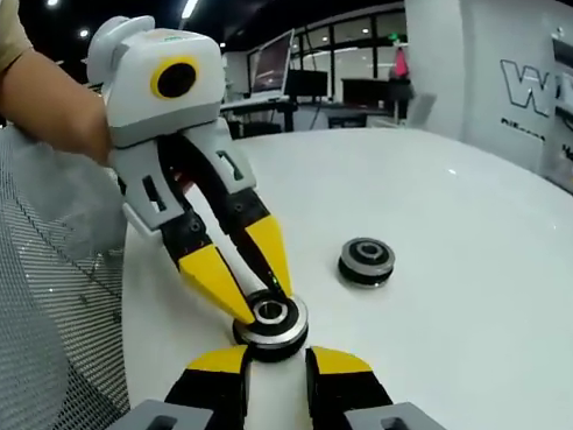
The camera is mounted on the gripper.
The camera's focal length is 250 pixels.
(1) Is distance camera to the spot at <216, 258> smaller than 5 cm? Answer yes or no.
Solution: no
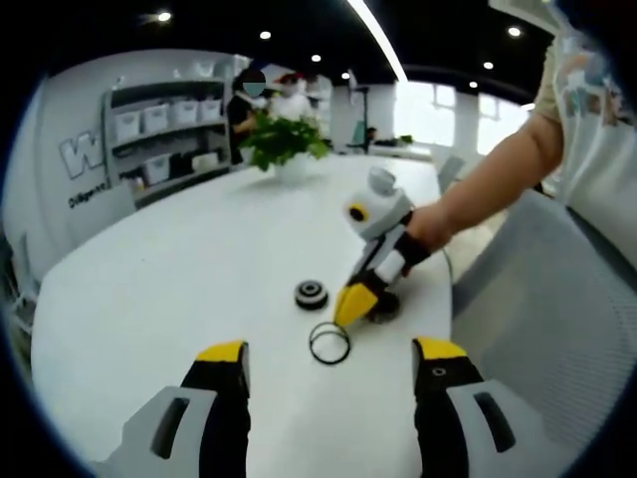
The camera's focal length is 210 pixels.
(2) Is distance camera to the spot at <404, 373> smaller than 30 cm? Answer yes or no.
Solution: yes
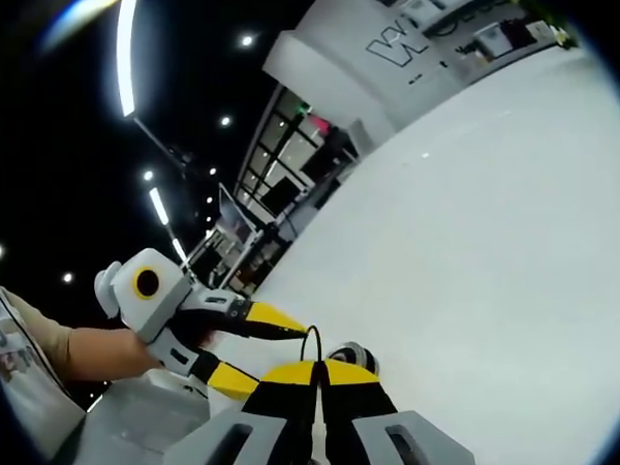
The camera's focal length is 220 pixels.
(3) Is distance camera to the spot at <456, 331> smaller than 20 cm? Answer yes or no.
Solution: yes
